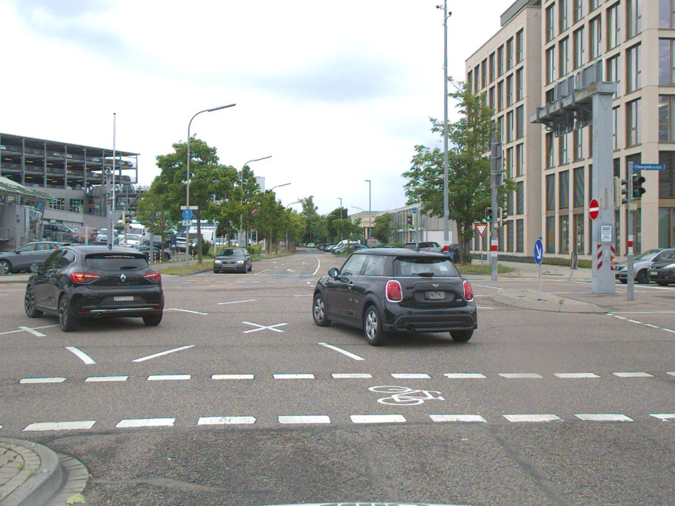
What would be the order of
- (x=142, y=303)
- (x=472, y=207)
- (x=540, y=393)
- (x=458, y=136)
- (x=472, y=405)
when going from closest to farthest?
(x=472, y=405) < (x=540, y=393) < (x=142, y=303) < (x=472, y=207) < (x=458, y=136)

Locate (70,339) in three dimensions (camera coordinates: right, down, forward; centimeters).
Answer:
(-418, 129, 1075)

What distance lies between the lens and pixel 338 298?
466 inches

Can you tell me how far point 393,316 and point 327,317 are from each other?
2.92 meters

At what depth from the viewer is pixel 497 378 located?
8077 millimetres

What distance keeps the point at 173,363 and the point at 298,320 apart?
4.94 m

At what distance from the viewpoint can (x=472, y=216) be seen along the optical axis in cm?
4485

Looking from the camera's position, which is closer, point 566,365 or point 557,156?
point 566,365

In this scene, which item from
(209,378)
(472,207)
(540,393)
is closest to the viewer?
(540,393)

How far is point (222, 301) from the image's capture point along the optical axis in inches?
678

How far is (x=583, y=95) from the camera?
68.0ft

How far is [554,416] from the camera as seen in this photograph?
635 cm

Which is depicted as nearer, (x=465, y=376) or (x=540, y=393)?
(x=540, y=393)

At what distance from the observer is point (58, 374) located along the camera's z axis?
319 inches

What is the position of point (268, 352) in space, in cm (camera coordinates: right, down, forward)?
(-95, 132, 954)

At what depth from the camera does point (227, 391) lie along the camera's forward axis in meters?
7.19

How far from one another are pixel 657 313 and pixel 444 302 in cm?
738

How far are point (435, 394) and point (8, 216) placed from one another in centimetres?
7157

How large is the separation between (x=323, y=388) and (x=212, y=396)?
120cm

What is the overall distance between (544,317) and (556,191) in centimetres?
4690

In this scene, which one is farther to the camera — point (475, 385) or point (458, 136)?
point (458, 136)

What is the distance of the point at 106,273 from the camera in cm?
1131

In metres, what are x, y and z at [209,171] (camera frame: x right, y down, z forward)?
(-7.90, -4.81, 42.39)
